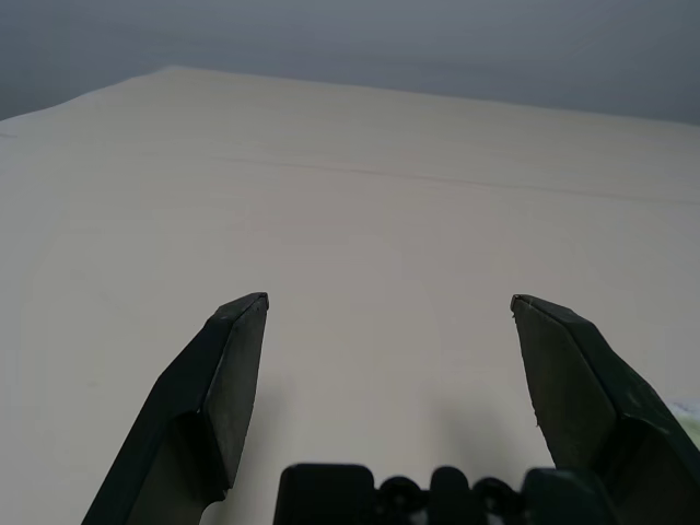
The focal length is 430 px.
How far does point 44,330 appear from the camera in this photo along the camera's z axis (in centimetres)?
17.8

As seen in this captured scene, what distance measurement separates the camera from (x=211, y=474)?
8.1cm

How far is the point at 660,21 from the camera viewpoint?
0.641 m

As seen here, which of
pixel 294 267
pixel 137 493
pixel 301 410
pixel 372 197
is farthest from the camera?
pixel 372 197

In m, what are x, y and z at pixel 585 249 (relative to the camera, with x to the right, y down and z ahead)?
(0.147, -0.010, 0.268)

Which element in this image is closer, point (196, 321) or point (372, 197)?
point (196, 321)

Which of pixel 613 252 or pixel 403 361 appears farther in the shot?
pixel 613 252

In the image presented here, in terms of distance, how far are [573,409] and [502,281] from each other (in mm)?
152

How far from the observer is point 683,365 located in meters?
0.181

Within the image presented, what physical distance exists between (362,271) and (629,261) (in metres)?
0.165

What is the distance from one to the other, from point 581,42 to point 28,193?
74.0cm

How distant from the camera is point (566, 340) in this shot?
9.0 cm

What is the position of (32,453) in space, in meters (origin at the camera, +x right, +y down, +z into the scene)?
(-0.098, 0.058, 0.132)

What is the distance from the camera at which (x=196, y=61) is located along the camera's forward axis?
0.682 metres

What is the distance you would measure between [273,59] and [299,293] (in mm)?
584

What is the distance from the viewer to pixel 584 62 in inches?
26.41

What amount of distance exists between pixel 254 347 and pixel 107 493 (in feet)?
0.162

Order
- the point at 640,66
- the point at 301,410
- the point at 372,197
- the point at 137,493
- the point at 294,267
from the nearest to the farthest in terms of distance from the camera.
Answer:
the point at 137,493, the point at 301,410, the point at 294,267, the point at 372,197, the point at 640,66

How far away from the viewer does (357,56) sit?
67.0cm

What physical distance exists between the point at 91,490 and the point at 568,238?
280mm

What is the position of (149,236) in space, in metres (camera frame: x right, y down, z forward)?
(-0.115, -0.016, 0.247)

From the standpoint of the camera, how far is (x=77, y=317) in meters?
0.186
